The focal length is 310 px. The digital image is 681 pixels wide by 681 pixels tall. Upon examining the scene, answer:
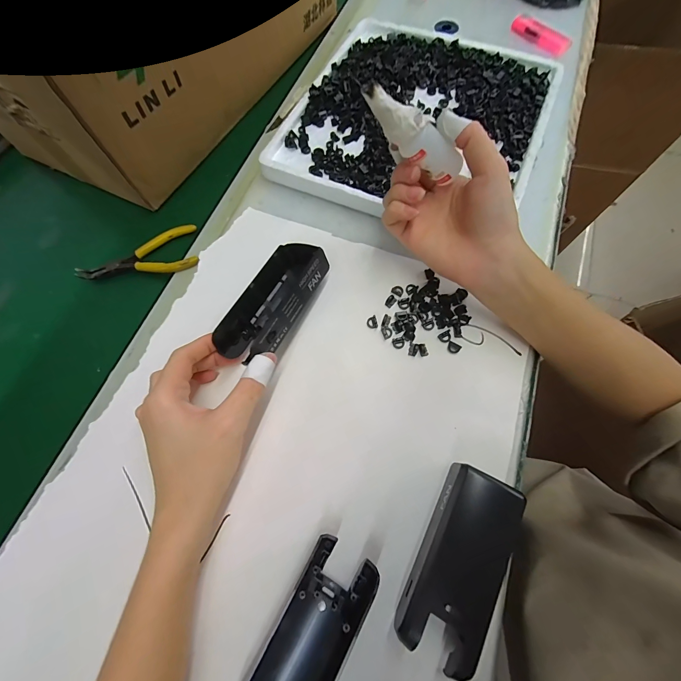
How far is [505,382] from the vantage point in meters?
0.246

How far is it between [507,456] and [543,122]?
0.338m

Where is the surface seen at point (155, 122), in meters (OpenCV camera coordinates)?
(-0.171, -0.202, 0.283)

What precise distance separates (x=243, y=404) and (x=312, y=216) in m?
0.204

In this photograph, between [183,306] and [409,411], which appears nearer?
[409,411]

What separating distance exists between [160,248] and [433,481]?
332 mm

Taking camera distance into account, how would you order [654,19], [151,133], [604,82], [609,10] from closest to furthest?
[151,133] → [604,82] → [654,19] → [609,10]

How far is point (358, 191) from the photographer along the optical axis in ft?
0.956

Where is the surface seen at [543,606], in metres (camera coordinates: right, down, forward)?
(0.131, 0.172, 0.196)

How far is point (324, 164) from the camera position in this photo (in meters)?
0.312

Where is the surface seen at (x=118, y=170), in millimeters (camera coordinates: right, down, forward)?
(-207, -158, 285)

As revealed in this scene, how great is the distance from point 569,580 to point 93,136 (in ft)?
1.590

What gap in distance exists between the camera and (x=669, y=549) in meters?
0.208

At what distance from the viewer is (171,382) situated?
19.4 centimetres

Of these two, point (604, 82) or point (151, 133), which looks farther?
point (604, 82)

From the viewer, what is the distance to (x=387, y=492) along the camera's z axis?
222mm

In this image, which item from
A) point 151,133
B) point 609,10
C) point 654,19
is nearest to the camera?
point 151,133

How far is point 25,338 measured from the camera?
285 mm

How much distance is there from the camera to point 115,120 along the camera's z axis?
25.7 cm

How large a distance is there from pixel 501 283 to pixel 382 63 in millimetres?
318

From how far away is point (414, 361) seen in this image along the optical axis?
0.820 ft

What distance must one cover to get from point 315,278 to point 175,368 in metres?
0.121

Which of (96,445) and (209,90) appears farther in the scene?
(209,90)
